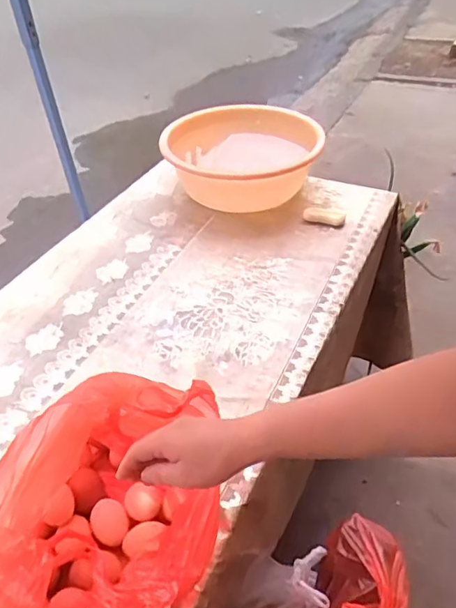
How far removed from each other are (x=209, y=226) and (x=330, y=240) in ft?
0.870

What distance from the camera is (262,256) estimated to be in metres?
1.088

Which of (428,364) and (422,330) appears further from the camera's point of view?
(422,330)

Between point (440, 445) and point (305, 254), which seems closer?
point (440, 445)

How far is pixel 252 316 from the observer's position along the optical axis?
0.939 meters

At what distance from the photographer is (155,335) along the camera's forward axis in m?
0.908

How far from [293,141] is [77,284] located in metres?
0.670

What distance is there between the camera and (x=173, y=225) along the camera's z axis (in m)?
1.200

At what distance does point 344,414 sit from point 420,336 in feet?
5.650

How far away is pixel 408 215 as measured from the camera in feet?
4.102

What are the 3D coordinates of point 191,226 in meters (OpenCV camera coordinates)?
(-0.083, -0.175, 1.182)

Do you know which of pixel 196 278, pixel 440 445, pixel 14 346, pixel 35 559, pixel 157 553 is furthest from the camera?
pixel 196 278

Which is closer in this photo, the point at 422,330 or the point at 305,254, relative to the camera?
the point at 305,254

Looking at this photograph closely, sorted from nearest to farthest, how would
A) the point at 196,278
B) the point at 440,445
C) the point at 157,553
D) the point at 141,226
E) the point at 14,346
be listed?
the point at 440,445
the point at 157,553
the point at 14,346
the point at 196,278
the point at 141,226

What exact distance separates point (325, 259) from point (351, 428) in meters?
0.675

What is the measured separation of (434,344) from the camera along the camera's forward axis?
2.022m

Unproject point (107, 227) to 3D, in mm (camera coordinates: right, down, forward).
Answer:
(-275, -174, 1190)

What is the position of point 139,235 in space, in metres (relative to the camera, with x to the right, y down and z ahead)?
(-0.198, -0.153, 1.162)

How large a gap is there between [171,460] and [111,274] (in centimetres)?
65.1

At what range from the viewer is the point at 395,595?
67.4 cm

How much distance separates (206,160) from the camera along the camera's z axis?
1.433 metres

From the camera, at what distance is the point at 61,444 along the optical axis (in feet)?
1.940

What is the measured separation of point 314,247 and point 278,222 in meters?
0.134
